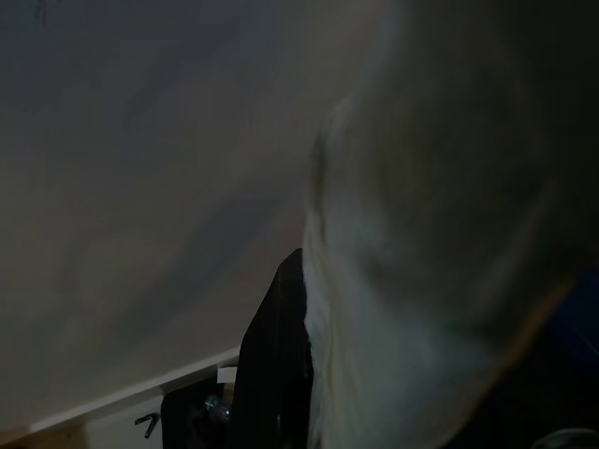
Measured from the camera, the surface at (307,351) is seven centimetres away.
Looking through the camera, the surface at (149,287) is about forty-two centimetres away.
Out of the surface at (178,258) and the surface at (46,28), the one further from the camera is the surface at (178,258).
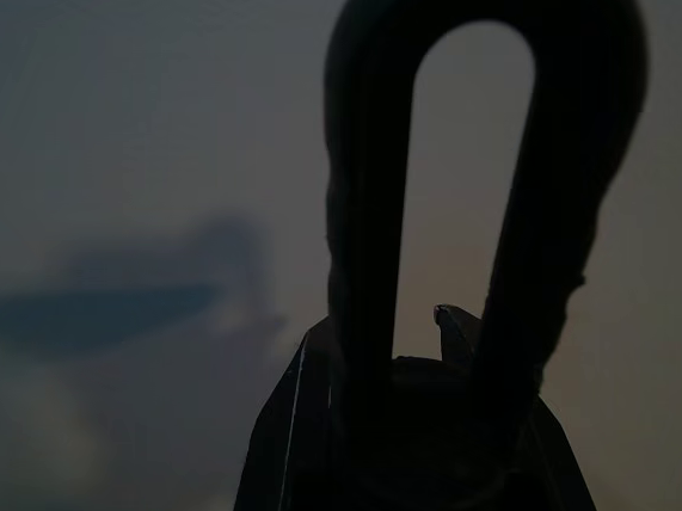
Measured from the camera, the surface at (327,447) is seven centimetres away.
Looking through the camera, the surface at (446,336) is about ten centimetres away.
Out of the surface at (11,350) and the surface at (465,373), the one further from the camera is the surface at (11,350).
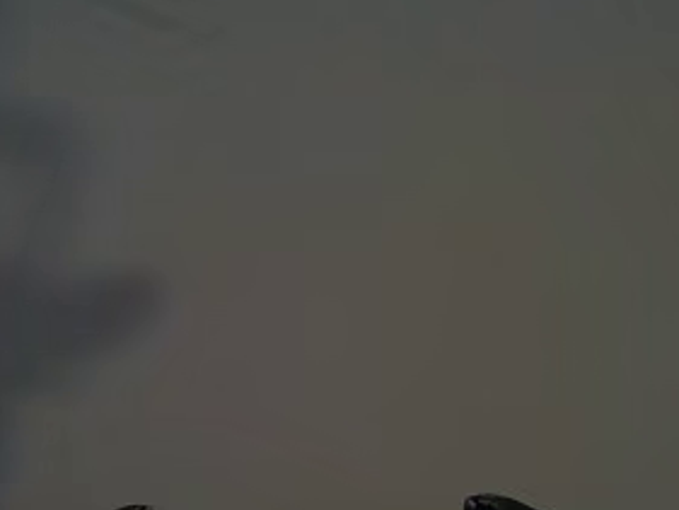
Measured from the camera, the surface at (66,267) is twenty-four centimetres away.
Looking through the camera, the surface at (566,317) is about twenty-five centimetres away.
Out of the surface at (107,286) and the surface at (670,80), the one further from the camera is the surface at (107,286).
